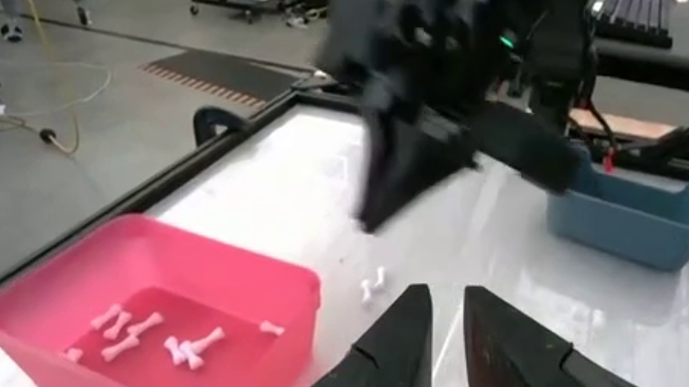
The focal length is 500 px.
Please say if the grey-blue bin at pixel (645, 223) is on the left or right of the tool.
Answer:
right
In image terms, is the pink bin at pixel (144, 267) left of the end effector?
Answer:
yep
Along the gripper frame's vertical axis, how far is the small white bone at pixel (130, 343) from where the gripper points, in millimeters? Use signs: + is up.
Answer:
-151
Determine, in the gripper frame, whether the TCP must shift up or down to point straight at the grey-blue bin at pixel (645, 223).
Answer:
down
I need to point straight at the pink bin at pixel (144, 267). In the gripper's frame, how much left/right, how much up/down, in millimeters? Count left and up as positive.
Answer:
224, -118
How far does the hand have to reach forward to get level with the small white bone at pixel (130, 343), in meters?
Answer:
0.208
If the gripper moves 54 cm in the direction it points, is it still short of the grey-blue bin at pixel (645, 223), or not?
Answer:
nope
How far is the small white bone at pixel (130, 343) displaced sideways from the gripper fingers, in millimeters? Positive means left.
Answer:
210
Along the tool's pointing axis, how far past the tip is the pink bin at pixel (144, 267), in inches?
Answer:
10.5
